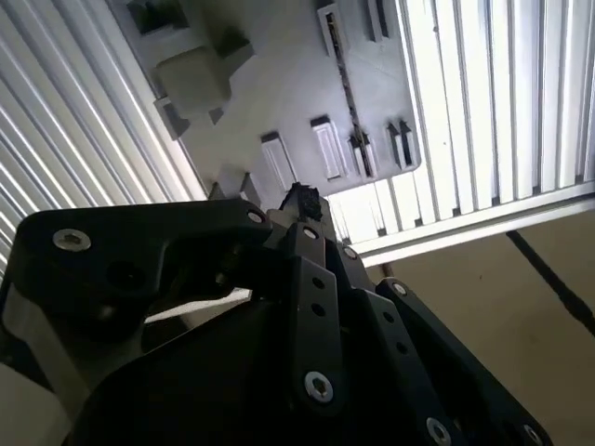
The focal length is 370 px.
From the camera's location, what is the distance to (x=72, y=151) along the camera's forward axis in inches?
13.79

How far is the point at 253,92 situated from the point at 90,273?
27.6cm

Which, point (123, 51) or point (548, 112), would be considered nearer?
point (123, 51)

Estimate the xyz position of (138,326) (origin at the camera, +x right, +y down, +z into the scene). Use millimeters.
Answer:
(-30, 20, 70)

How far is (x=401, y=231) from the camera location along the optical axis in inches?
15.59

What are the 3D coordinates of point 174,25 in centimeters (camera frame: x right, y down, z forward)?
(-8.8, -14.2, 26.3)

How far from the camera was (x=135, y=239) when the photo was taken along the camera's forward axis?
79 millimetres

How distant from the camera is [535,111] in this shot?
1.085ft

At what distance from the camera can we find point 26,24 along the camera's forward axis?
29.4cm

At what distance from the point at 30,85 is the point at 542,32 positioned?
433mm

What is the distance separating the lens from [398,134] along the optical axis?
0.310 metres

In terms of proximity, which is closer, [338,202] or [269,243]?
[269,243]

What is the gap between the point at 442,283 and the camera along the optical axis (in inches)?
52.42

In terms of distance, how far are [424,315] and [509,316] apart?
5.087 ft

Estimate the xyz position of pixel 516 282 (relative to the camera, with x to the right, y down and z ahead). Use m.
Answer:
(0.795, 0.219, 1.318)

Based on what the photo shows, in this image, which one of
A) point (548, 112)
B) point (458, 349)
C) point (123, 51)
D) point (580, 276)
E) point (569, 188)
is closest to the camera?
point (458, 349)

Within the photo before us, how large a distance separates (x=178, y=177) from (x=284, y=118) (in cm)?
12.2

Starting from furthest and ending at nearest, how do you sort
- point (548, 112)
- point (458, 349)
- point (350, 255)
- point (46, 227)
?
1. point (548, 112)
2. point (350, 255)
3. point (458, 349)
4. point (46, 227)

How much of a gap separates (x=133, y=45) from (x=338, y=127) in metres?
0.184

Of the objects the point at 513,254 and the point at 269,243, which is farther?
the point at 513,254

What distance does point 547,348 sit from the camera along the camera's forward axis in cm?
148.8

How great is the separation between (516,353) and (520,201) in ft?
4.727

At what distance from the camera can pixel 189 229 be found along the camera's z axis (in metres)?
0.090
